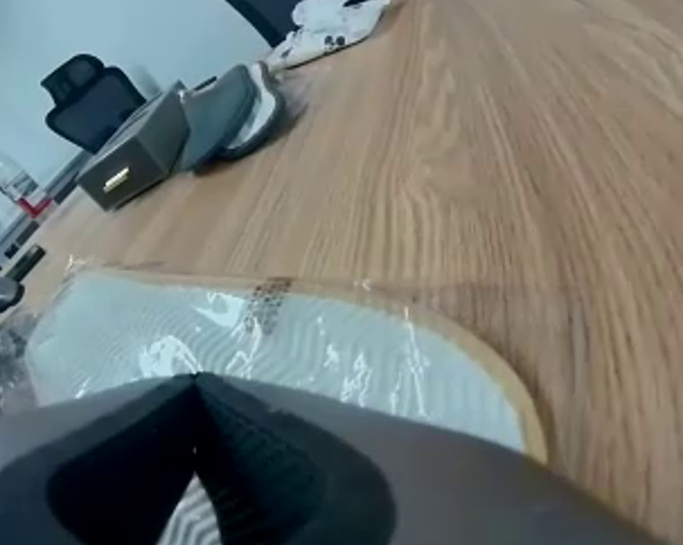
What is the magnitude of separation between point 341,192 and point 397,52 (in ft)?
0.62

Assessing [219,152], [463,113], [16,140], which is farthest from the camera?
[16,140]

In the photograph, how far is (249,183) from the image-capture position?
0.841ft

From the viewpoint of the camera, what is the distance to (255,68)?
1.303 ft

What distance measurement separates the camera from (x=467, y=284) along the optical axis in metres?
0.13

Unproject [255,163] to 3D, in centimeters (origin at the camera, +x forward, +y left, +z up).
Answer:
(27.4, 6.8, 9.2)

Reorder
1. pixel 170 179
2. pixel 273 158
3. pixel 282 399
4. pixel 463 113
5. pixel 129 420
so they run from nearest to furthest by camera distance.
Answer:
pixel 129 420
pixel 282 399
pixel 463 113
pixel 273 158
pixel 170 179

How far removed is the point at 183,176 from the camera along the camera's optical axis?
1.084 ft

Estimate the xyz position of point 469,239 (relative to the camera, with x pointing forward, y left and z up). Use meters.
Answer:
(0.146, -0.052, 0.012)

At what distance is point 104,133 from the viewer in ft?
3.92

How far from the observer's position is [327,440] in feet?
0.26

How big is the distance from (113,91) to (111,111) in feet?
0.39

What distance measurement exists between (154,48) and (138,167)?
150.0cm

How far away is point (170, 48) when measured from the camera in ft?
4.18

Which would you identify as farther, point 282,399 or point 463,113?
point 463,113

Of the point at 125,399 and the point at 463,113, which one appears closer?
the point at 125,399

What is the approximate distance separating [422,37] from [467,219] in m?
0.24

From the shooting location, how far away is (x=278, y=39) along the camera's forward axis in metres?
0.74

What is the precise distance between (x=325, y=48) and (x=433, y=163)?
289 millimetres

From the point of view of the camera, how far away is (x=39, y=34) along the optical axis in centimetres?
114.8

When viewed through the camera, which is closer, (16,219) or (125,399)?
(125,399)

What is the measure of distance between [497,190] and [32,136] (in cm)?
300.5

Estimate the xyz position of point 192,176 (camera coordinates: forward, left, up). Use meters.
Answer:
(0.319, 0.148, 0.099)
